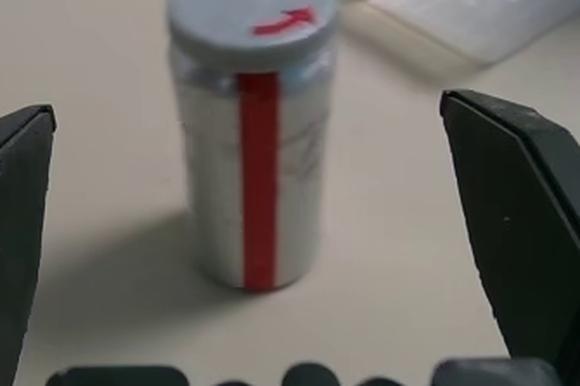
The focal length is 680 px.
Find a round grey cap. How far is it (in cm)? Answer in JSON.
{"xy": [244, 14], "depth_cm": 18.4}
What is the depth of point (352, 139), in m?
0.31
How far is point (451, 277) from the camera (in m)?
0.25
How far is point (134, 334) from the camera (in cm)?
23.9
